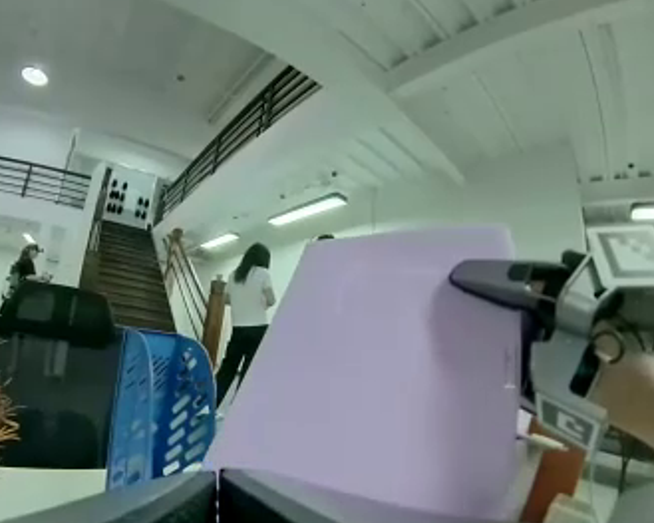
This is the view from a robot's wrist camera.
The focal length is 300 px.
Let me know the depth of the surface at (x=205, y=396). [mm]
About 303 millimetres.

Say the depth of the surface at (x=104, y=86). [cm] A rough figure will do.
Estimated at 493 centimetres.

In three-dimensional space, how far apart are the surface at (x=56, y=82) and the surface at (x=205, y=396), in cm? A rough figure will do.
Approximately 747 centimetres.

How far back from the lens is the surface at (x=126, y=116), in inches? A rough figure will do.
It's about 211 inches away.

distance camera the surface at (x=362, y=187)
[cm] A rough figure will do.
Close to 362 centimetres.

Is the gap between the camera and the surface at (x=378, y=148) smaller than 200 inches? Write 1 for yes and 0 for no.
1

